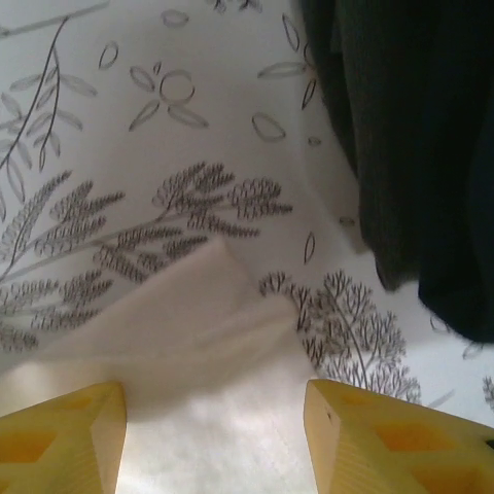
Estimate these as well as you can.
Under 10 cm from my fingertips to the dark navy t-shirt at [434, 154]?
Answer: Yep.
